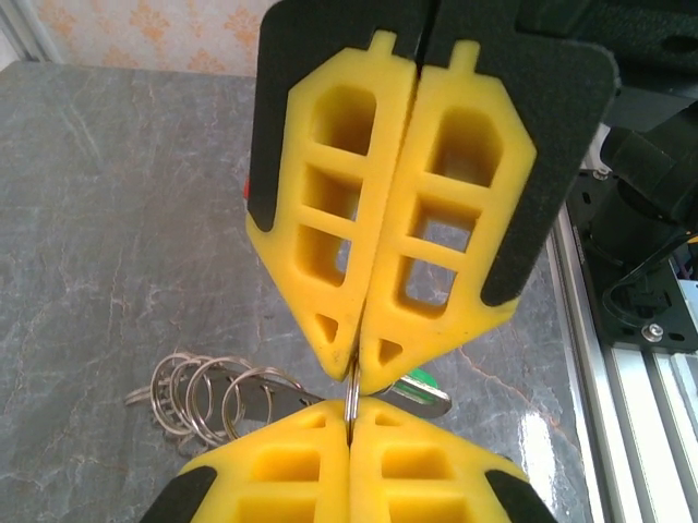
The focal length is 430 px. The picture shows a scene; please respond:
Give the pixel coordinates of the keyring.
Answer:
(352, 388)

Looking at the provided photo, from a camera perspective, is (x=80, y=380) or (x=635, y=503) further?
(x=80, y=380)

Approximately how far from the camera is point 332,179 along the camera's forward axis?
82mm

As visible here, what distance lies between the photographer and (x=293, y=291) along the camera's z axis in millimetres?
86

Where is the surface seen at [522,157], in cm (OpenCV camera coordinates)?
(2.7, -1.6, 6.4)

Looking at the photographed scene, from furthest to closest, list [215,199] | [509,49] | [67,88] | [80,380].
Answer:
[67,88] > [215,199] > [80,380] > [509,49]

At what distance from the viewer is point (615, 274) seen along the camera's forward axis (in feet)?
1.159

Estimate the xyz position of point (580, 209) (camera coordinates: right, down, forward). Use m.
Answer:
(0.224, -0.050, 0.403)

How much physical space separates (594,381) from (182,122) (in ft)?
1.627

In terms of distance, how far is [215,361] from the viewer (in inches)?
12.17

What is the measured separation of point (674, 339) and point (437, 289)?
0.597 ft

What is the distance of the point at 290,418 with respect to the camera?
3.20 inches

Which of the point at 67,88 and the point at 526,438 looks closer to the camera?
the point at 526,438

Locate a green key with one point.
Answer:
[422,377]

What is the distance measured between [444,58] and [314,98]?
2.2 cm

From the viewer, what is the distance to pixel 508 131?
0.064m

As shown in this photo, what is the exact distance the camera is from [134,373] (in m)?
0.315

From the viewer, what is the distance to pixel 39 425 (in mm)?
292

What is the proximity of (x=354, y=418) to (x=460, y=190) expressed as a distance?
0.046 meters
